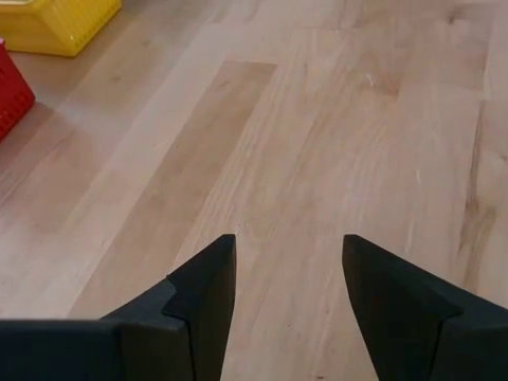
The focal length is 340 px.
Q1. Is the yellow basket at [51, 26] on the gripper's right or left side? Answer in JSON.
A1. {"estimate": "left"}

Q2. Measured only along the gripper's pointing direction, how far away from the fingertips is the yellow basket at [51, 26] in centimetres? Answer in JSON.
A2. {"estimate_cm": 24.9}

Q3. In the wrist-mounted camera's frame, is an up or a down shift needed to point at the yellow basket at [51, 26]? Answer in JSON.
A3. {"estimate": "up"}

